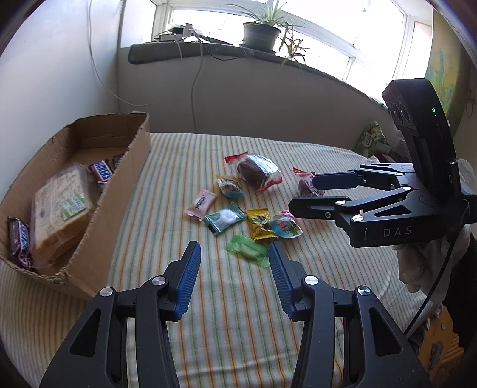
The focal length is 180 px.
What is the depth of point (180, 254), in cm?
16.4
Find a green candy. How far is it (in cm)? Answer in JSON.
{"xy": [246, 250], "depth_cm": 17.8}
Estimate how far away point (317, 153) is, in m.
0.359
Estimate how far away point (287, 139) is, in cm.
75.4
